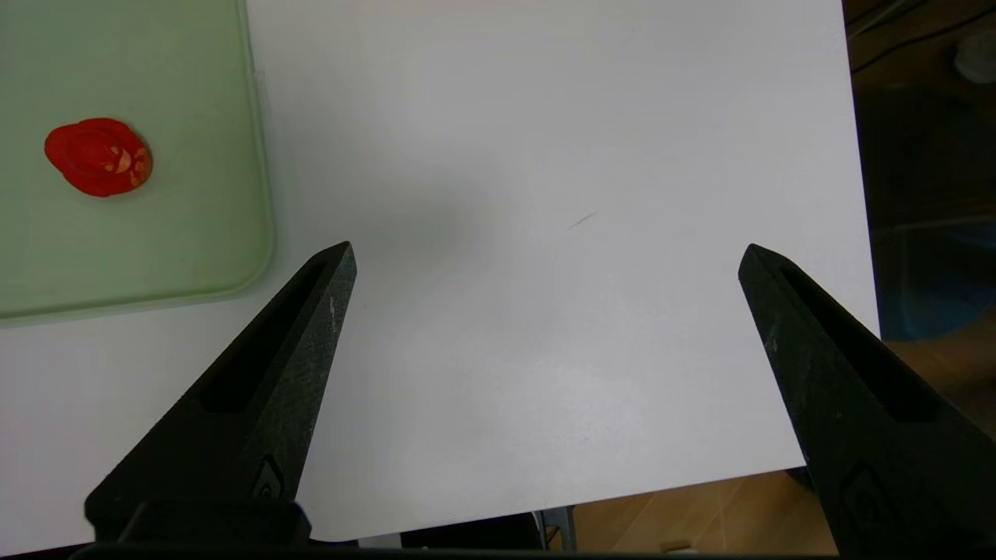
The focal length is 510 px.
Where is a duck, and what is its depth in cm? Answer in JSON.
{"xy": [97, 155], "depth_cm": 27.7}
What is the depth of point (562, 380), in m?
0.339
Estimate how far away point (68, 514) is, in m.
0.312
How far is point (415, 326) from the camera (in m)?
0.331
